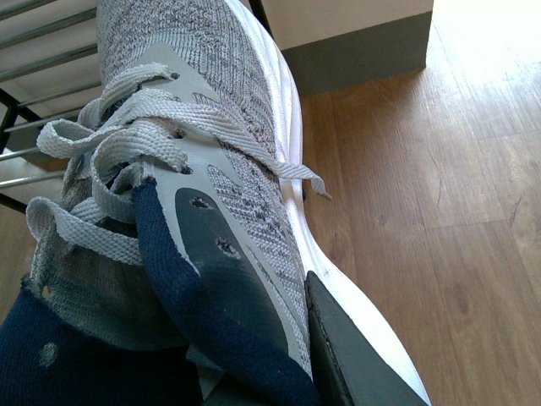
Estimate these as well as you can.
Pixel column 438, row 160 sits 21.8 inches from the camera.
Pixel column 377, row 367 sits 2.5 inches from the camera.
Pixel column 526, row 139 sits 20.7 inches from the camera.
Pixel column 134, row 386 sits 3.2 inches from the camera.
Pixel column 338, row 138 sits 24.6 inches from the camera.
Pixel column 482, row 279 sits 18.5 inches from the camera.
